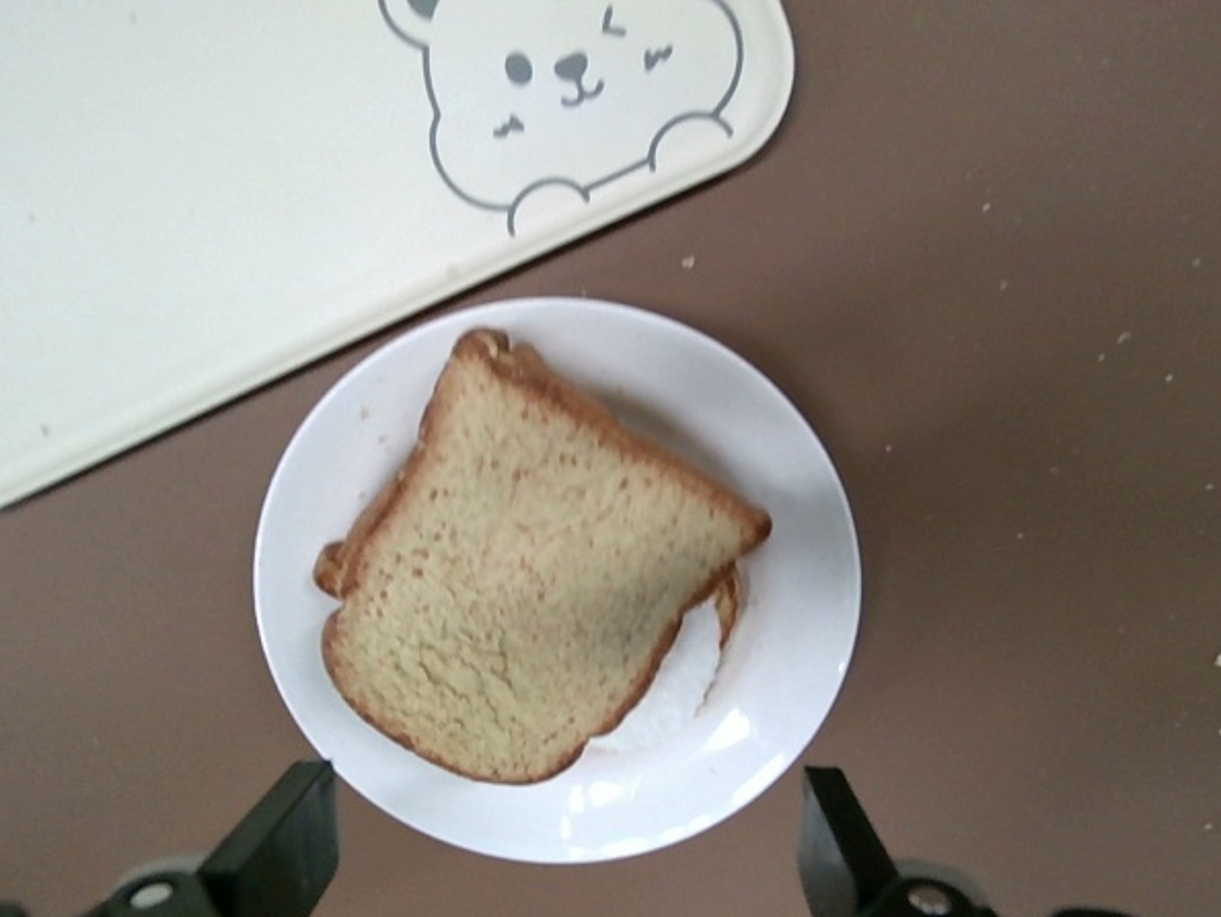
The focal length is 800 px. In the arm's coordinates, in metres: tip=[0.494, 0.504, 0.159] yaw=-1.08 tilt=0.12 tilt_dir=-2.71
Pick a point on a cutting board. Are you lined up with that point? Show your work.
Cutting board: at (218, 190)
Where the gripper would land: (594, 598)
Error right in the image ≈ -0.134 m
Error up in the image ≈ 0.139 m
Image right, in the arm's axes = (cos(yaw), sin(yaw)) = (cos(-1.08), sin(-1.08)) = (0.471, -0.882)
Image up, in the arm's axes = (-sin(yaw), cos(yaw)) = (0.882, 0.471)
Move = error right * image right + error up * image up = -0.134 * (0.471, -0.882) + 0.139 * (0.882, 0.471) = (0.059, 0.184) m
Target = tip + move = (0.494, 0.504) + (0.059, 0.184) = (0.553, 0.688) m
Length of the move = sqrt(0.059^2 + 0.184^2) = 0.193 m
Lined up (within 0.02 m)? 0.193 >= 0.02, so no
